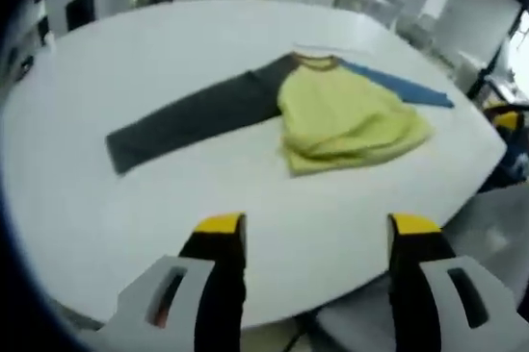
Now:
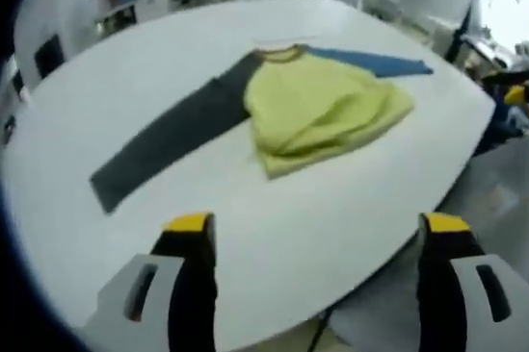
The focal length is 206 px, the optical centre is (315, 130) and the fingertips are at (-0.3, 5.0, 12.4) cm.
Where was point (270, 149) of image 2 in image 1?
[298, 150]
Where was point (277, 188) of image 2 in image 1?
[297, 187]
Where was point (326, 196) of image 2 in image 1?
[341, 203]
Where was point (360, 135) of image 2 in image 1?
[381, 152]
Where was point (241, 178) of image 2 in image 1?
[264, 170]
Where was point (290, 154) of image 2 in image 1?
[315, 157]
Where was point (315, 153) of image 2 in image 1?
[338, 161]
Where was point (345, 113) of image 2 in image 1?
[369, 130]
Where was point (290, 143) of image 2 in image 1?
[317, 148]
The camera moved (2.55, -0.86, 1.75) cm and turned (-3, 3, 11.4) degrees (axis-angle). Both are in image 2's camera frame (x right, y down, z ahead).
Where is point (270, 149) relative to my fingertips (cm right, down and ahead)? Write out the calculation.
Same point in image 1: (298, 150)
Lens distortion: small
Without the rotation = (298, 150) rotated by (3, -3, -11.4) degrees = (290, 143)
Parallax in x = 290 - 270 = 20 px
Pixels from centre = 290 - 315 = -25 px
Depth = (focal length * move right - pixels from centre * move ahead) / parallax = (206 * 2.55 - (-25) * 1.75) / 20 = (525.3 - (-43.75)) / 20 = 569.05 / 20 = 28.5 cm
Right of the camera = (x - centre x) * depth / focal length = (270 - 315) * 28.5 / 206 = -6.2 cm
Down from the camera = (y - centre y) * depth / focal length = (149 - 130) * 28.5 / 206 = 2.6 cm
From the fingertips = (right, down, depth) - fingertips = (-6.2, 2.6, 28.5) - (-0.3, 5.0, 12.4) = (-5.9, -2.4, 16.1) cm
Is that point where the fingertips would close? no
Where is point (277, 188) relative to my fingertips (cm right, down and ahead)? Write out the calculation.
Same point in image 1: (297, 187)
Lens distortion: too large to triangulate
Estimated depth ~ 25.6 cm
Right of the camera ~ -5.0 cm
Down from the camera ~ 7.6 cm
From the fingertips = (right, down, depth) - fingertips = (-5.0, 7.6, 25.6) - (-0.3, 5.0, 12.4) = (-4.7, 2.6, 13.2) cm
Is that point where the fingertips would close? no
